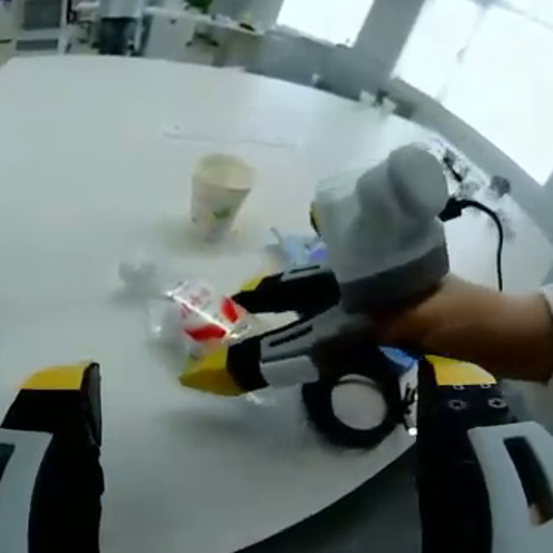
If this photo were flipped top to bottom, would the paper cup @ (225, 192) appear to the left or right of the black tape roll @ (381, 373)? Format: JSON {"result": "left"}
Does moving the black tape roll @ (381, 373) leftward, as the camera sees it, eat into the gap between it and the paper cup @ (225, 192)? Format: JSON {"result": "yes"}
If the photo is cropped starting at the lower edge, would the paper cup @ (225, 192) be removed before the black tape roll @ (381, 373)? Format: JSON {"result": "no"}
